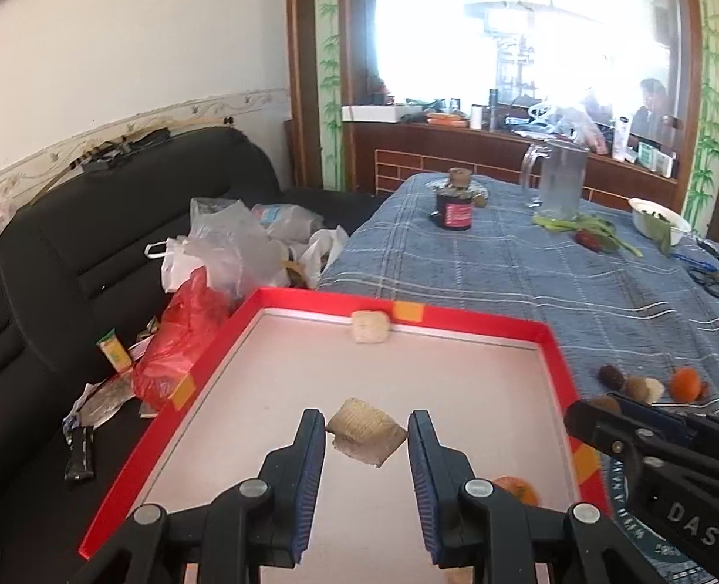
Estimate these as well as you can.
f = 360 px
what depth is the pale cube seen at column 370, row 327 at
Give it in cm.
approx. 28 cm
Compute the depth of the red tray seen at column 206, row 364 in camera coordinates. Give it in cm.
approx. 23 cm
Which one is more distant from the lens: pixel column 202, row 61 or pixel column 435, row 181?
pixel column 202, row 61
